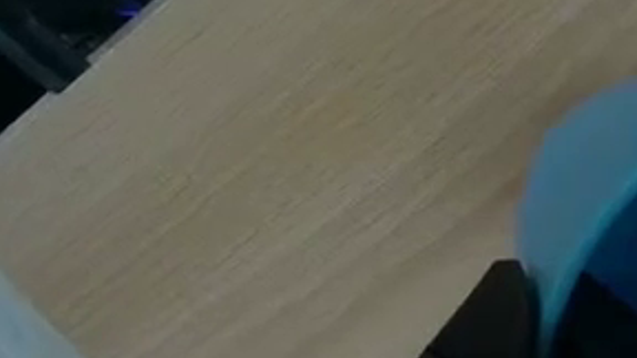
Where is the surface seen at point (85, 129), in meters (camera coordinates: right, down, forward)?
(-0.061, -0.013, 0.210)

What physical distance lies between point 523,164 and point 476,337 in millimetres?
121

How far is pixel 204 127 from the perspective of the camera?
20.4 cm

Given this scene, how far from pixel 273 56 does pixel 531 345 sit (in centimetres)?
13.4

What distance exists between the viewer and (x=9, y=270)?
223mm

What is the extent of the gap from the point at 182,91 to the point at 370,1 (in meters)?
0.06

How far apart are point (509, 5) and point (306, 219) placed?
80 mm

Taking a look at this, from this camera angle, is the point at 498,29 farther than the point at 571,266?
Yes

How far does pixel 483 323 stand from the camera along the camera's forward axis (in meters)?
0.08

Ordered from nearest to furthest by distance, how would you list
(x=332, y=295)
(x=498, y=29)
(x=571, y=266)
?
(x=571, y=266) < (x=498, y=29) < (x=332, y=295)

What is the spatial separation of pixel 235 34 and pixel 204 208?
0.159 ft

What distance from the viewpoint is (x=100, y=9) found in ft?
1.37

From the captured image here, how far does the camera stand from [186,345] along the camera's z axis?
0.714ft

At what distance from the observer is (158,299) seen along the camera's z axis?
0.710 ft

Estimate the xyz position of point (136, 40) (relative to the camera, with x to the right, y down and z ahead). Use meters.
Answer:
(-0.046, -0.036, 0.202)

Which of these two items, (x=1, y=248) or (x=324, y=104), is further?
(x=1, y=248)

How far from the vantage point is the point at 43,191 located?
0.22 m

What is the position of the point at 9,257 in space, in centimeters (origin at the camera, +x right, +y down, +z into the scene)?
(-8.3, 2.2, 22.2)

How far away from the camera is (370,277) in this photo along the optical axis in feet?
0.67

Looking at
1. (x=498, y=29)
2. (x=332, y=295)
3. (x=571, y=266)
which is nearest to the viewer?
(x=571, y=266)

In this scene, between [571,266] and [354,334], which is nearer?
[571,266]

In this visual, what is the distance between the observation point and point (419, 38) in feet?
0.62

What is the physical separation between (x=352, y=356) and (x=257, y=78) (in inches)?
3.26
